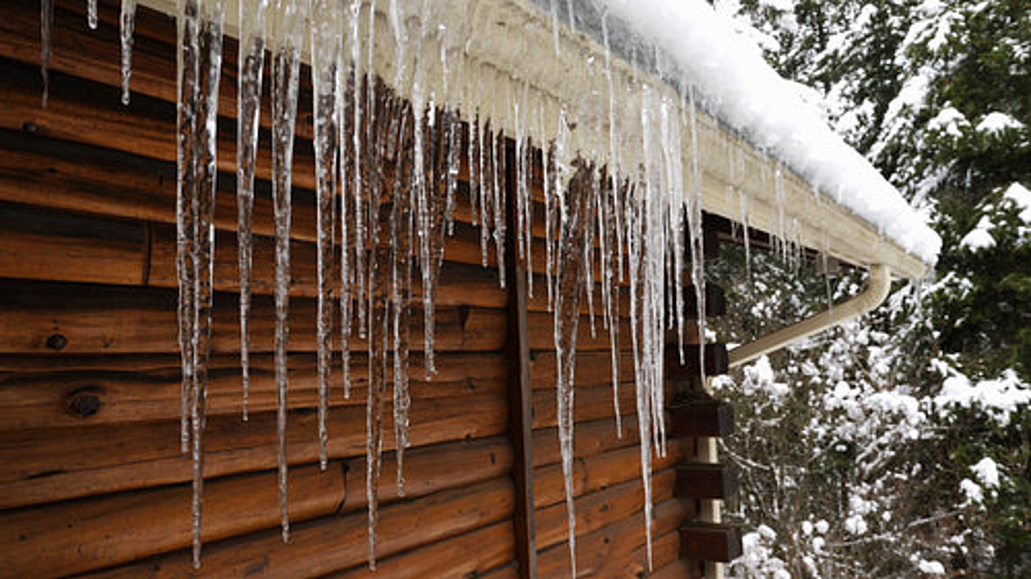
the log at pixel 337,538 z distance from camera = 174 cm.
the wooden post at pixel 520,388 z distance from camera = 222 cm.
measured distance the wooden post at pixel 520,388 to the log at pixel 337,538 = 68 cm.
